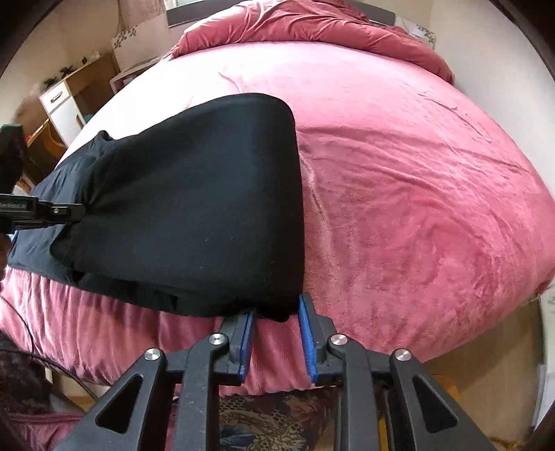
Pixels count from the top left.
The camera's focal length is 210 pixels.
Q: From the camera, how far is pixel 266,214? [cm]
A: It's 11.9 cm away.
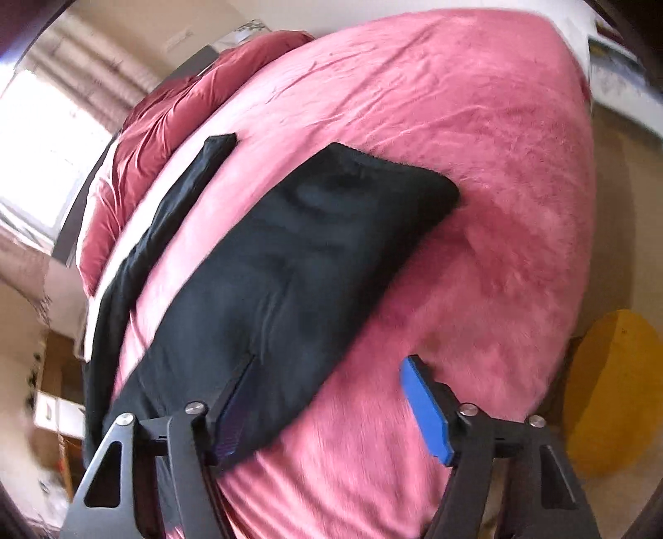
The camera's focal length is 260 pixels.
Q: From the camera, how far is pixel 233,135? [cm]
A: It's 32.9 cm away.
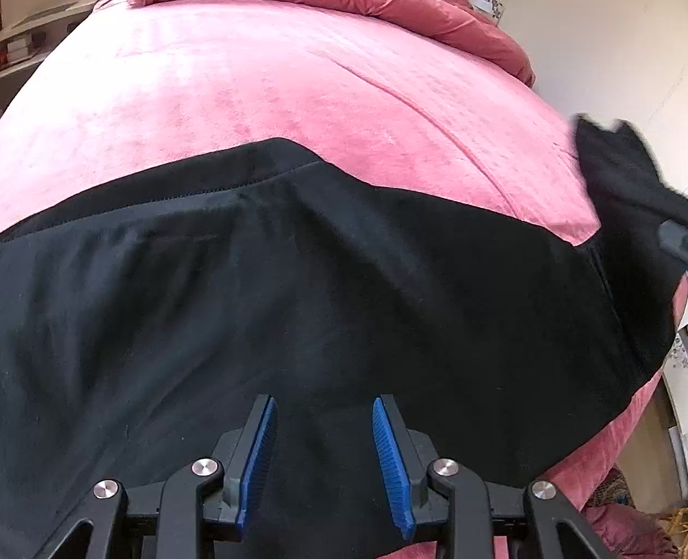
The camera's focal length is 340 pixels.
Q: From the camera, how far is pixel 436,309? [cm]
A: It's 19.1 cm away.
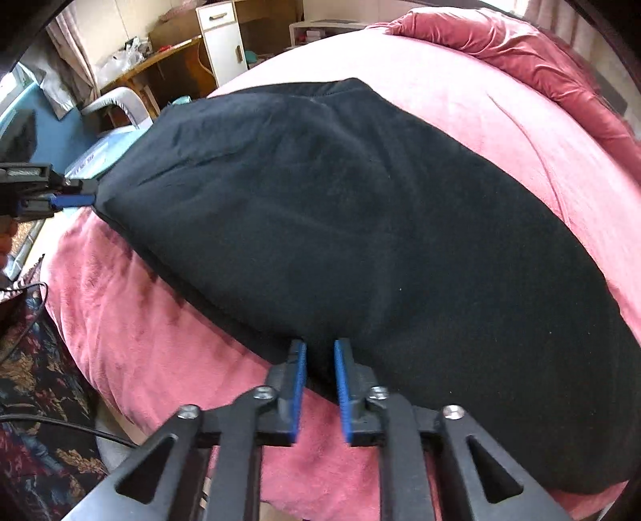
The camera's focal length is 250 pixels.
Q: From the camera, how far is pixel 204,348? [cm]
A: It's 13.4 cm away.
